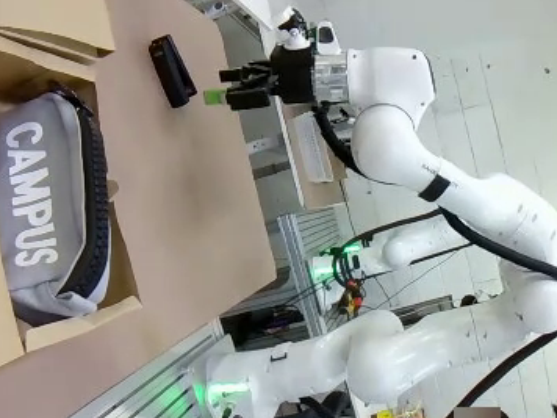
Operator: Which is farther away in this picture, the point at 310,133 or the point at 420,61? Use a full sentence.
Robot: In terms of distance to the camera, between the point at 310,133 and the point at 420,61 the larger belongs to the point at 310,133.
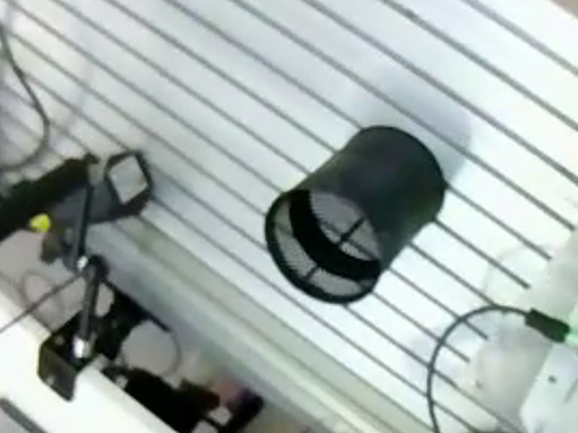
Operator: Which is farther away in this picture, the point at 538,113 or the point at 279,423? Use a full sentence.
Robot: In terms of distance to the camera, between the point at 538,113 and the point at 279,423 the larger belongs to the point at 279,423.
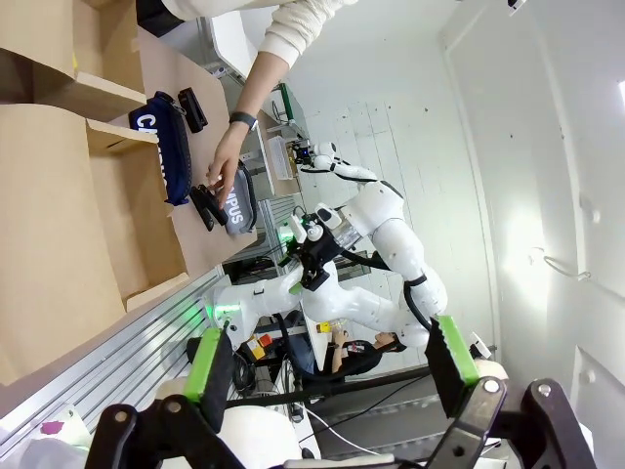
Operator: Which is farther away in this picture, the point at 475,387 or the grey pencil case at 241,202? Use a full sentence.
Robot: In terms of distance to the camera, between the point at 475,387 and the grey pencil case at 241,202 the larger belongs to the grey pencil case at 241,202.
